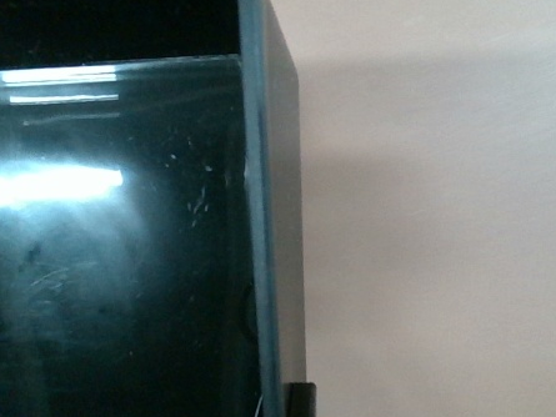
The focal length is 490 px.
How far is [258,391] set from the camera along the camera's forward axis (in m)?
0.212

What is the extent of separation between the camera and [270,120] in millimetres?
94

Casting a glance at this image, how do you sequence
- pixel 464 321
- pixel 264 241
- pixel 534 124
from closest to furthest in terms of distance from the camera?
pixel 264 241, pixel 534 124, pixel 464 321

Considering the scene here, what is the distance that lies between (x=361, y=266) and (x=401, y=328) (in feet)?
0.161

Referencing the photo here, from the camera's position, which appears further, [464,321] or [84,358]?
[464,321]

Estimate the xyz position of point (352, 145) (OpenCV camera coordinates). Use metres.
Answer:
(0.046, -0.039, 0.297)

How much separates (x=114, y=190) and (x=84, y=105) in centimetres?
3.6

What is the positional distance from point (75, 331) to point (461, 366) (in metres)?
0.229

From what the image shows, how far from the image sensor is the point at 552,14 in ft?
0.847

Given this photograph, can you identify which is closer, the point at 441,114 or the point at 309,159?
the point at 441,114

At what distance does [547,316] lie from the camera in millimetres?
281

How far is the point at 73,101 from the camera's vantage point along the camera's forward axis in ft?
0.684

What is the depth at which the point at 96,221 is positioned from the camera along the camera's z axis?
213 mm

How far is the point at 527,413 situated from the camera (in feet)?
0.962

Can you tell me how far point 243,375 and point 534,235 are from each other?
0.624 ft

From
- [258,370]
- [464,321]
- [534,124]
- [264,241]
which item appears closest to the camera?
[264,241]

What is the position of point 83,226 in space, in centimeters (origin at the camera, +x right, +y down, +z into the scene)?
(-8.3, 0.8, 21.4)

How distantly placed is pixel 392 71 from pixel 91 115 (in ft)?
0.554

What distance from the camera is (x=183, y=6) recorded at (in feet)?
0.488

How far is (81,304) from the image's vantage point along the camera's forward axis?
8.56 inches

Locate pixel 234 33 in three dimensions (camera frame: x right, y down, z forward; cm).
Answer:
(-1.4, -5.9, 16.8)

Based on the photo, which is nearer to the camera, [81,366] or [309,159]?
[81,366]

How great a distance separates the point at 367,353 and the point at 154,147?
0.648 ft
